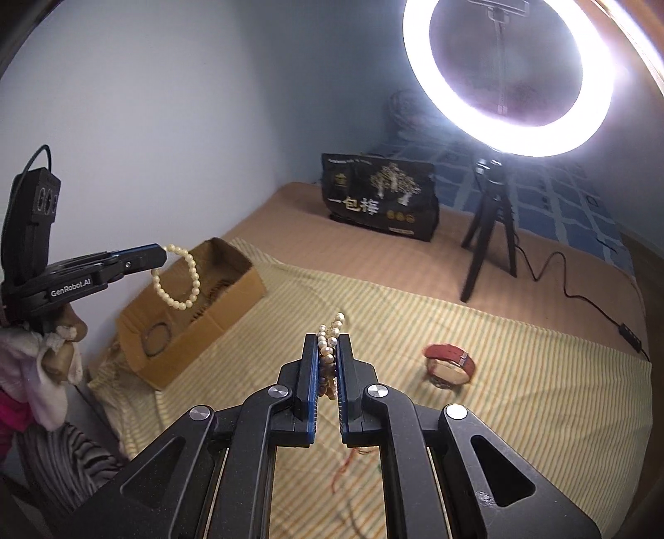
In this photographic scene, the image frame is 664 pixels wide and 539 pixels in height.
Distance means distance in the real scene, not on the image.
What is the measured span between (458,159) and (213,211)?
2.695 feet

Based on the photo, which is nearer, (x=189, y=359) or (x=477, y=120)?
(x=477, y=120)

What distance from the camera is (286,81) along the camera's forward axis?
56.4 cm

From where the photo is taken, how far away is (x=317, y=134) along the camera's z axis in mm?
734

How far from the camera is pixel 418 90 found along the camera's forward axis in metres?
0.789

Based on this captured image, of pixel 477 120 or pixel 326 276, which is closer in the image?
pixel 477 120

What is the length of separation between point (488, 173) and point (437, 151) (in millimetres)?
704

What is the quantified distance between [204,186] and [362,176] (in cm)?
36.1

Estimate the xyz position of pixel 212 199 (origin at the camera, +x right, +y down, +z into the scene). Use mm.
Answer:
(-274, -182, 550)

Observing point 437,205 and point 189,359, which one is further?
point 437,205

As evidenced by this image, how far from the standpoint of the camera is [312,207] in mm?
605

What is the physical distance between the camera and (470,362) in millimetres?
226

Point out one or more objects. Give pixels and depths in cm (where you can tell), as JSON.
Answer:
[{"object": "thin dark ring", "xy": [156, 339]}, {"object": "open cardboard box", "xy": [233, 285]}, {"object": "striped cloth", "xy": [518, 353], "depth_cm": 25.0}, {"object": "red cord", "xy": [347, 463]}, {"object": "black printed bag", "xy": [380, 199], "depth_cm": 45.2}, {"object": "red-strapped watch", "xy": [450, 366]}]

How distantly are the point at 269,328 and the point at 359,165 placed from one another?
327 millimetres

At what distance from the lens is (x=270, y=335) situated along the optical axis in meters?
0.353

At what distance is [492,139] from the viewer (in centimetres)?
22.4

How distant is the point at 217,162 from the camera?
52.5 cm

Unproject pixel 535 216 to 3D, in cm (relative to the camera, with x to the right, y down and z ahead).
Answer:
(52.1, -14.7, 46.5)
